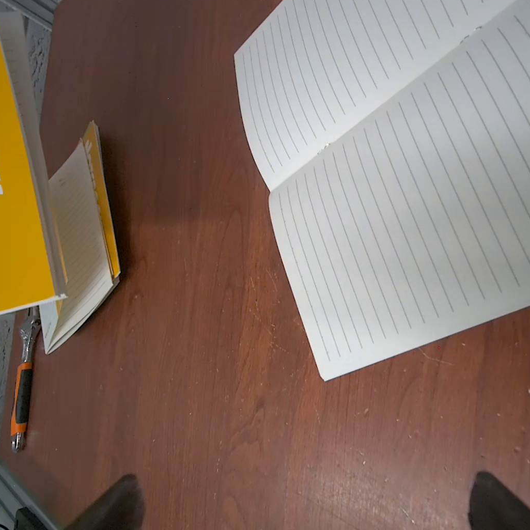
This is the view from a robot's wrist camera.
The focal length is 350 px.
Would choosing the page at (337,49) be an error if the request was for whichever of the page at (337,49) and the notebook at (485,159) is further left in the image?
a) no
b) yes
a
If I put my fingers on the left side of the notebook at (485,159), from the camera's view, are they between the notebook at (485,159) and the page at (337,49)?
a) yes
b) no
a
